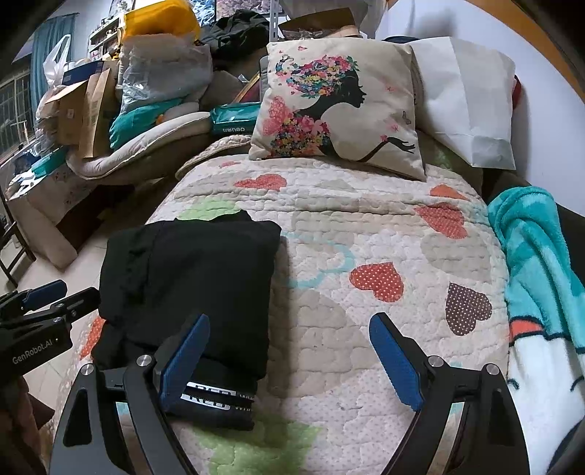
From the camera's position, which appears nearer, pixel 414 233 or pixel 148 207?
pixel 414 233

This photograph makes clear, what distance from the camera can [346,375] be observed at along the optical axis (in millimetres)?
164

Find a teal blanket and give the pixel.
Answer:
(538, 263)

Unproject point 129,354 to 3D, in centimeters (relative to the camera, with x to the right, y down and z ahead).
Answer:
(-12.9, 8.3, 13.4)

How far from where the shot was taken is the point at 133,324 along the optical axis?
14.6cm

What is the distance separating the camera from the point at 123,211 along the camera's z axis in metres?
0.966

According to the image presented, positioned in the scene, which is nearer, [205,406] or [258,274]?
[205,406]

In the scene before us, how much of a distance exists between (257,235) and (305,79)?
383mm

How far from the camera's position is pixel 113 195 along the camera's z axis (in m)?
0.894

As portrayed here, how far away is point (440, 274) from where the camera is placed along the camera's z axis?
234 millimetres

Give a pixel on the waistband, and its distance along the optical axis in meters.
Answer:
[216,396], 0.110 meters

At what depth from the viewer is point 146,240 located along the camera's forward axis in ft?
0.604

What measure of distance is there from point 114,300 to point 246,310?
13.0 centimetres

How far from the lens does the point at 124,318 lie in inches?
5.88

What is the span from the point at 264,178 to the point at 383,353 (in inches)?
14.09

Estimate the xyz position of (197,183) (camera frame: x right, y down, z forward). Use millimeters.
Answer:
(-178, -132, 396)

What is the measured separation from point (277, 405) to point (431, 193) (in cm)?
41.5

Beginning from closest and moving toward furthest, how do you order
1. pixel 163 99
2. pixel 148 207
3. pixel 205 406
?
1. pixel 205 406
2. pixel 163 99
3. pixel 148 207

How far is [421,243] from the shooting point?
0.892 ft
